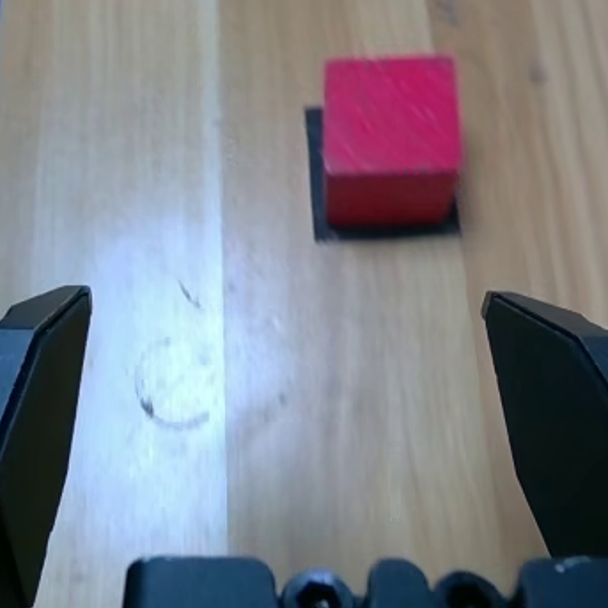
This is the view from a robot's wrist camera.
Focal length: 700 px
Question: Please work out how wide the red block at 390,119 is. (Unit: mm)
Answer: about 39mm

